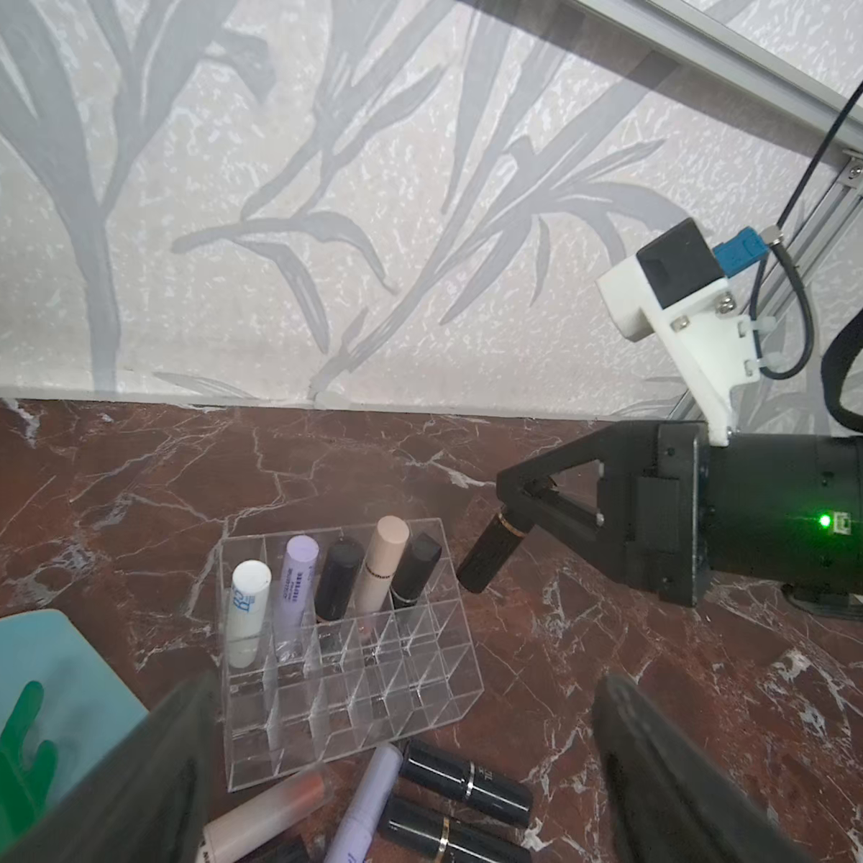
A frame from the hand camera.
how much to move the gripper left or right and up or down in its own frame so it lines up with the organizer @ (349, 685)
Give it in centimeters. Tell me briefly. You'd move 3.2 centimetres left and 18.0 centimetres down.
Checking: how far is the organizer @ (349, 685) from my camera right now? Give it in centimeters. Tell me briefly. About 30.0 centimetres from the camera.
